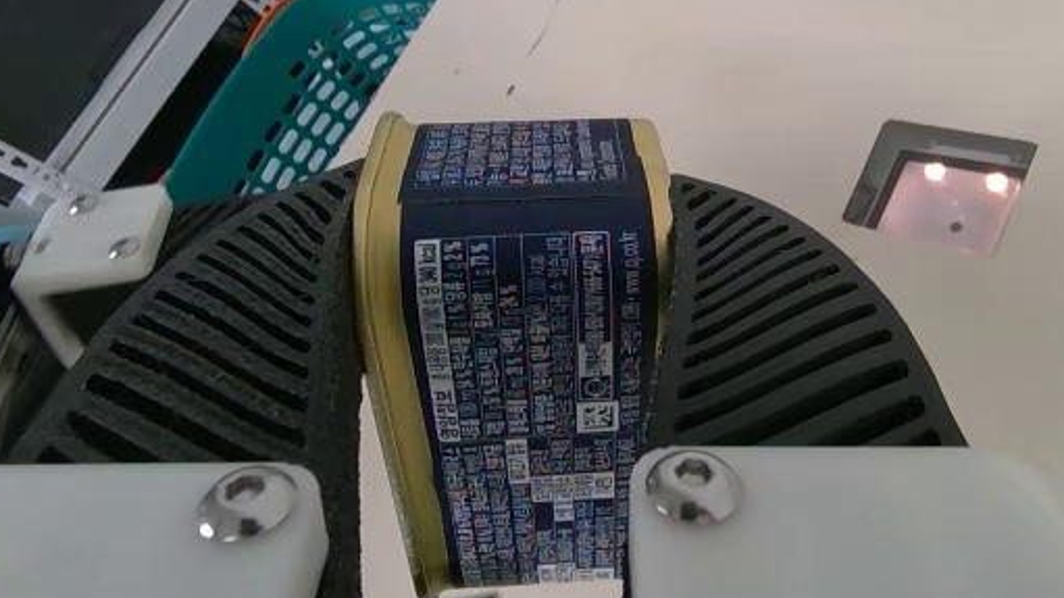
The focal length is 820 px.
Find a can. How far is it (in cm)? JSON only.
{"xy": [513, 269], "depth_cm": 11.2}
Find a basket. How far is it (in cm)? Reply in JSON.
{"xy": [305, 82], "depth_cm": 85.6}
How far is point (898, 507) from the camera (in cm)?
6.2
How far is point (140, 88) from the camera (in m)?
1.15
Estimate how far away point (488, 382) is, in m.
0.12
